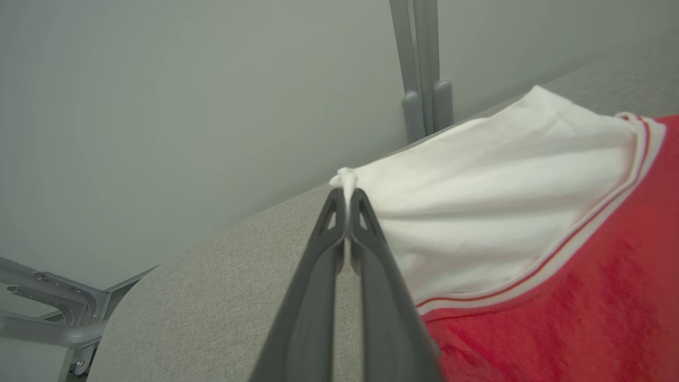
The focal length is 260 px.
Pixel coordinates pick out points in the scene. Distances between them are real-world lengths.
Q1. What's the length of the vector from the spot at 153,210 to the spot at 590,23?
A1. about 1.052m

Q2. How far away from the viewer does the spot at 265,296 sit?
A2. about 0.221m

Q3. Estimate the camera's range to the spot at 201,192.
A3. about 0.580m

